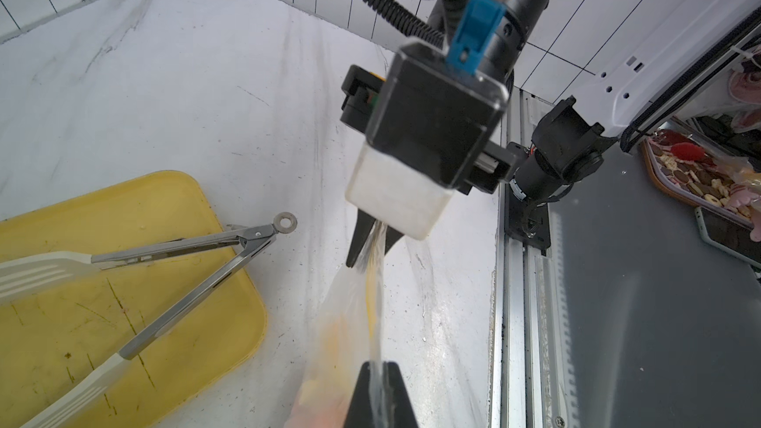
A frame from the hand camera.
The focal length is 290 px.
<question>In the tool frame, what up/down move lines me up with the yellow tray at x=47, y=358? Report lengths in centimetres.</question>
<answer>11.3 centimetres down</answer>
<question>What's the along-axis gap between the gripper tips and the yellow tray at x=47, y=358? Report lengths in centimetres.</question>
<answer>9.4 centimetres</answer>
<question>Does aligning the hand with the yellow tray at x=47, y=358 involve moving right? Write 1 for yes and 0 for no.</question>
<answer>0</answer>
